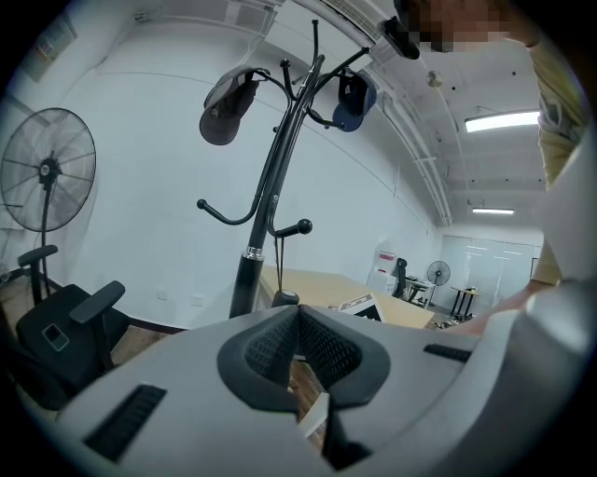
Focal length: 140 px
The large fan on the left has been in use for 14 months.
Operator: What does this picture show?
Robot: It shows a fisheye view of a white-walled room with a black coat stand holding caps, a fan, a black office chair and a gripper in the foreground.
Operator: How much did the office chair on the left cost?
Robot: Can't tell from the photo.
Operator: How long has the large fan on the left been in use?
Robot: It has been in use for 14 months.
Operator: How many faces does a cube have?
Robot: Six faces.
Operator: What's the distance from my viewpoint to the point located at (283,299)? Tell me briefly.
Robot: Close to 0.7 feet.
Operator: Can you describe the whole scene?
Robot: This is an indoor room with white walls and ceiling lights, seen through a wide-angle lens. A black coat stand with caps on its hooks rises in the middle, with a large fan and a black chair to the left. A light-coloured table is behind the stand, and part of a person is visible on the right.
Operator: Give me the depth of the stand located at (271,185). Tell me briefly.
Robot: Approximately 0.9 feet.
